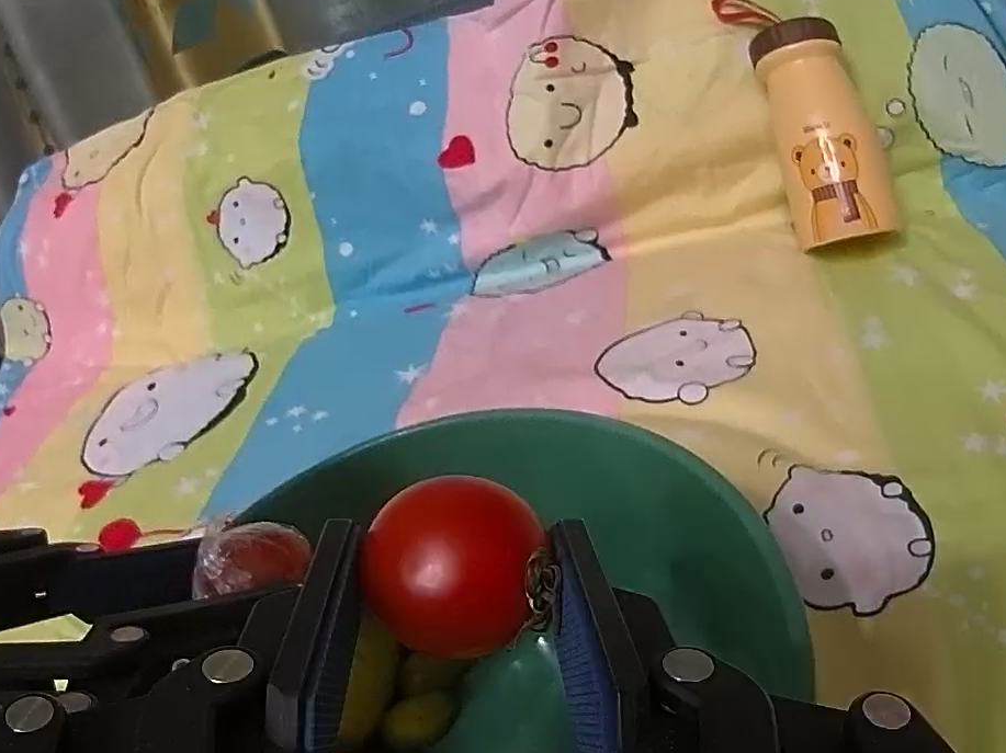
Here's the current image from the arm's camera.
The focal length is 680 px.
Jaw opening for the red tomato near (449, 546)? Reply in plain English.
Somewhere near 2.7 cm.

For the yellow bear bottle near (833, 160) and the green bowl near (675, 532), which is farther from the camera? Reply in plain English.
the yellow bear bottle

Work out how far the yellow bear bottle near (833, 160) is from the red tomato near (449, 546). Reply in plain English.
34.8 cm

